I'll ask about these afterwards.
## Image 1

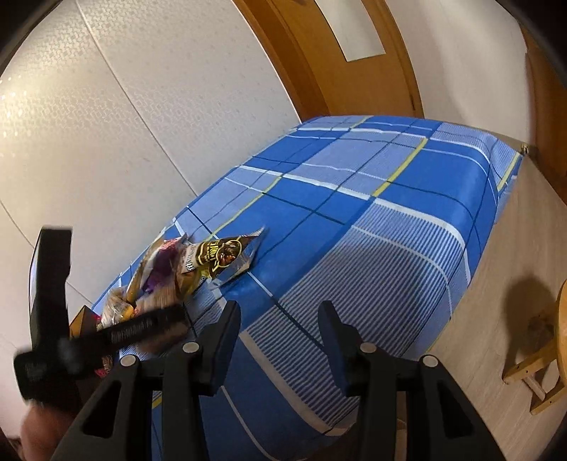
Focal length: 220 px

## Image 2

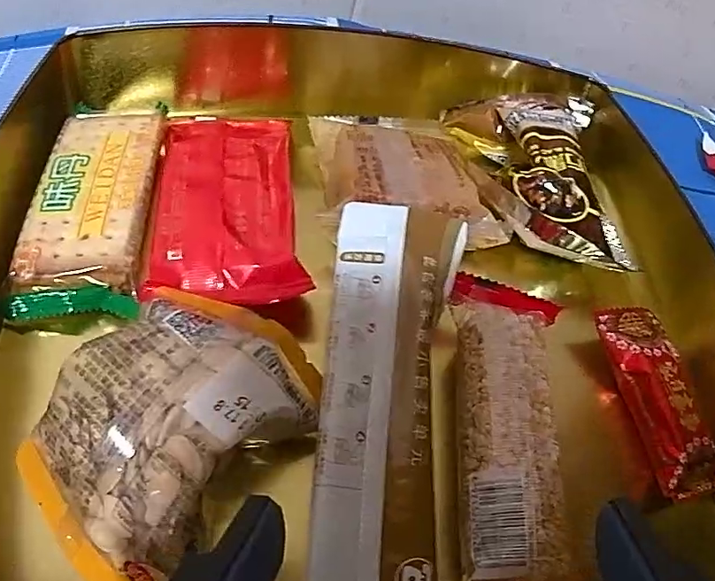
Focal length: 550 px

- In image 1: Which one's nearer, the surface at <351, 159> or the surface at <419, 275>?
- Going with the surface at <419, 275>.
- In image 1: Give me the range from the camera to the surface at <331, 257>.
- 6.9 inches.
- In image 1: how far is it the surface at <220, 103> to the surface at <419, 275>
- Looks like 19.9 inches.
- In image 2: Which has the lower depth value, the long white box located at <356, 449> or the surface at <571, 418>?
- The long white box located at <356, 449> is closer.
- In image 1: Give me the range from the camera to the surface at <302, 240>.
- The camera is 8.1 inches from the surface at <302, 240>.
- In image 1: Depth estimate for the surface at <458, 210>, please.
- About 5.7 inches.
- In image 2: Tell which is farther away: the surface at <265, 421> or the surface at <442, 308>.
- Looks like the surface at <442, 308>.
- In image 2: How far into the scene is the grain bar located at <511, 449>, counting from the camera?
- Maybe 5.6 inches.
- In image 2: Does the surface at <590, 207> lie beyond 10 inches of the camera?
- no
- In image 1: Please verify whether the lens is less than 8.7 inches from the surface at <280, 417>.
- yes
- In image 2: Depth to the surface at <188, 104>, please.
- Somewhere near 10.0 inches.
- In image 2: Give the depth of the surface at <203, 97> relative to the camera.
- Looks like 10.0 inches.
